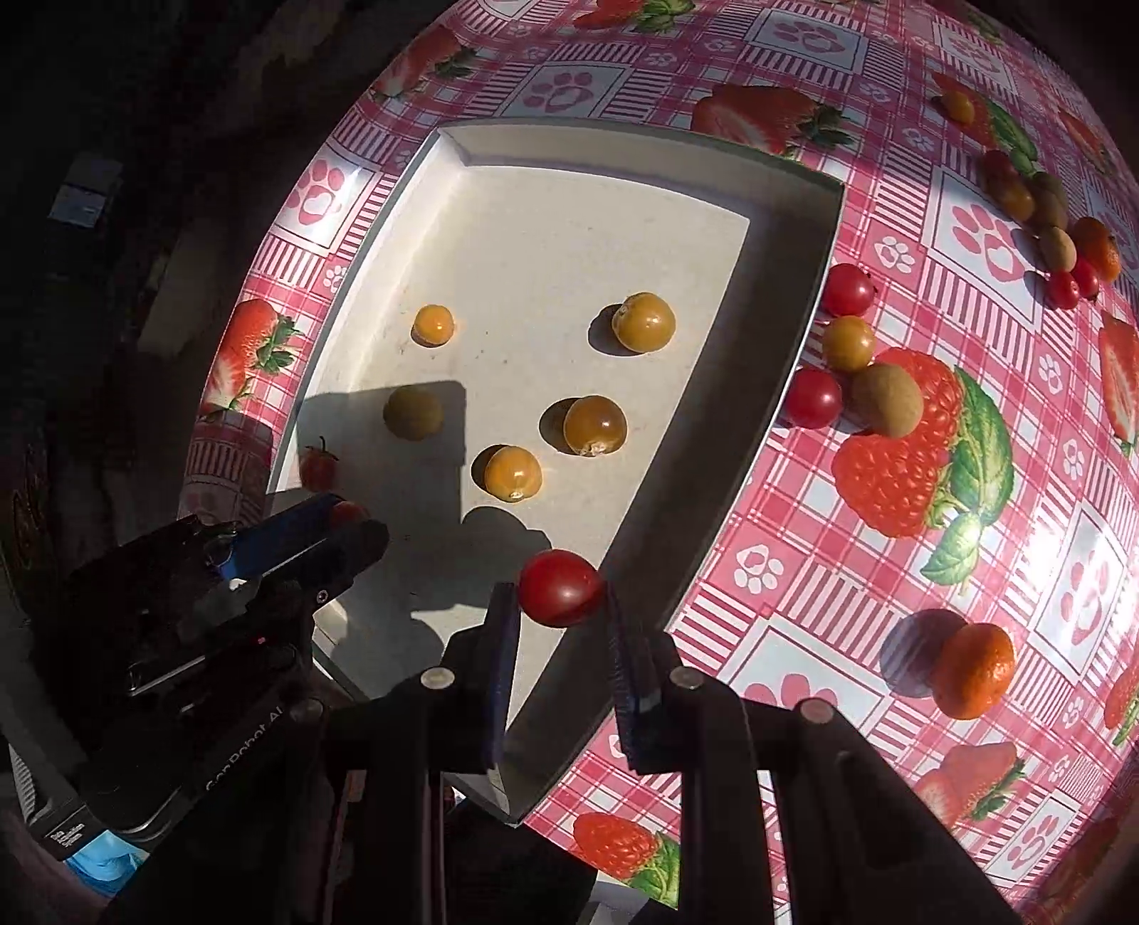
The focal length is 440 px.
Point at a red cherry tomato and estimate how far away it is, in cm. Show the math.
Location: (559, 585)
Edges: (529, 560), (586, 617)
Apparent size = sqrt((586 - 529)^2 + (617 - 560)^2) = 81 px
Real size: about 2.2 cm
Depth = focal length * real size / apparent size = 440 * 2.2 / 81 = 12.0 cm
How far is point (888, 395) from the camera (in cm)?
11.4
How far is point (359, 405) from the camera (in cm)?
22.3
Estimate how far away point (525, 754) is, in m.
0.181
